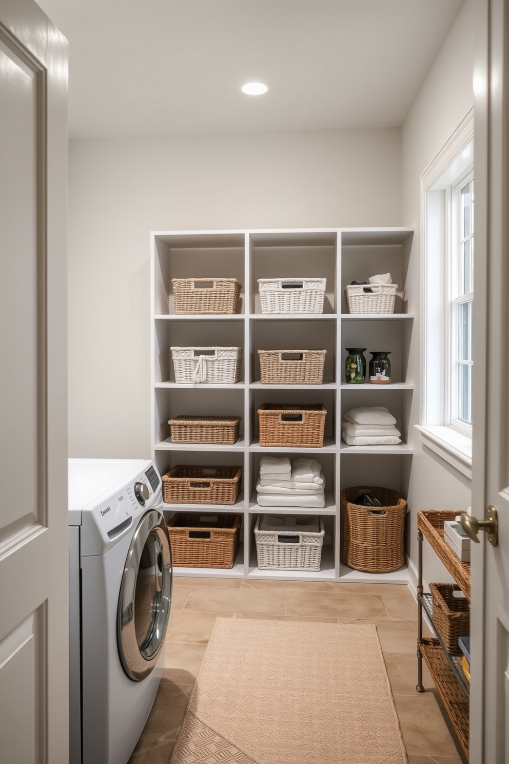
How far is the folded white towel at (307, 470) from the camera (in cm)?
313.5
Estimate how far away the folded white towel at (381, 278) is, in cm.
308.4
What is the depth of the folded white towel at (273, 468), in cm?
315.4
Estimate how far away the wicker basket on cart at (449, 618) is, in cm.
176.0
